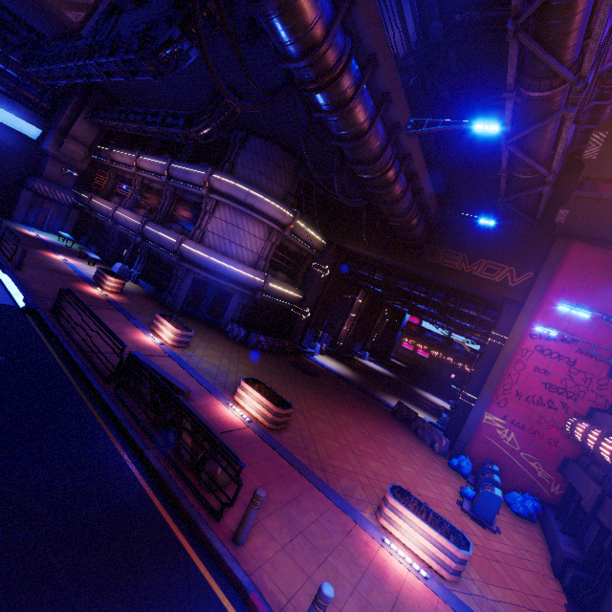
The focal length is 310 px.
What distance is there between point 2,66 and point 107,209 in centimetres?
1202

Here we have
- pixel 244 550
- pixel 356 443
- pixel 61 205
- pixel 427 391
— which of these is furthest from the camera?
pixel 427 391

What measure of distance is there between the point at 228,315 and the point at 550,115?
737 inches

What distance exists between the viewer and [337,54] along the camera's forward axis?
8.57 m

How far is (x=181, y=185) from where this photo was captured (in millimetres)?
21047

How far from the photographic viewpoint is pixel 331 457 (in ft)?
34.6

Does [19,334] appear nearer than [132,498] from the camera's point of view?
No

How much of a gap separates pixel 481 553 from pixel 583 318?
11440mm

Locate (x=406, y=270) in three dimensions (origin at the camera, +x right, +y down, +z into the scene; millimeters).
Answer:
(7428, -2640, 22531)

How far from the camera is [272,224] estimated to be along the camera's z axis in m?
19.7

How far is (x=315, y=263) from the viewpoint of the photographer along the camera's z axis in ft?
81.3

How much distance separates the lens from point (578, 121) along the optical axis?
13.0m

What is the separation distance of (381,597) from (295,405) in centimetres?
792

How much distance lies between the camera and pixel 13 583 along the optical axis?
3.98 m

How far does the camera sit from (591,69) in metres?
9.76

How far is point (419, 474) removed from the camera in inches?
488

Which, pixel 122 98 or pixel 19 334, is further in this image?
pixel 122 98

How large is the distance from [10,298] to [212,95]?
46.9ft

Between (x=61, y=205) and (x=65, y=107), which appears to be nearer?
(x=65, y=107)

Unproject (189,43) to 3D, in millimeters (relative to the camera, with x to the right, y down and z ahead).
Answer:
(-4005, -9047, 10547)

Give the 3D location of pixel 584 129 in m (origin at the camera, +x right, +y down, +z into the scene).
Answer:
(13.33, -8.44, 14.63)

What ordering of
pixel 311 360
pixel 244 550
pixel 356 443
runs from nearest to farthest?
pixel 244 550
pixel 356 443
pixel 311 360

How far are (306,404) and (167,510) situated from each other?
876cm
